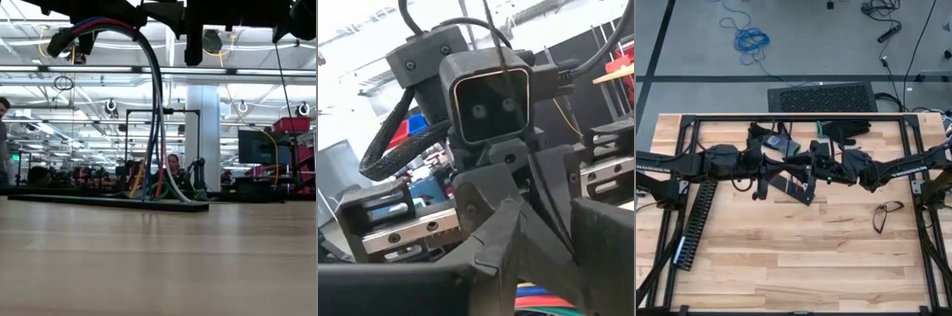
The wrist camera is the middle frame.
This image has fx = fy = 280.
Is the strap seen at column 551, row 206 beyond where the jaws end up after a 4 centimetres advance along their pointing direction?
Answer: no
